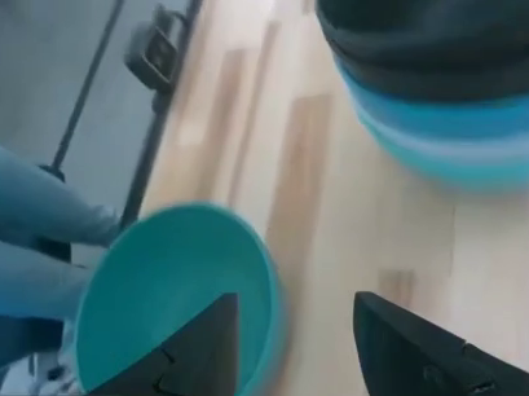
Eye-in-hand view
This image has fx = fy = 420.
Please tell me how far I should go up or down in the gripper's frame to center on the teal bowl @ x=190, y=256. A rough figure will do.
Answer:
Go 7 cm down.
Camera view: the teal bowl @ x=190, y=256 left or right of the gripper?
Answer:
That's left.
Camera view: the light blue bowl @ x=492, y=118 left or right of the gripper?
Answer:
That's right.
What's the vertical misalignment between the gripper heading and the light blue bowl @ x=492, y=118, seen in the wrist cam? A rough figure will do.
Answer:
Estimate: 4 cm up.
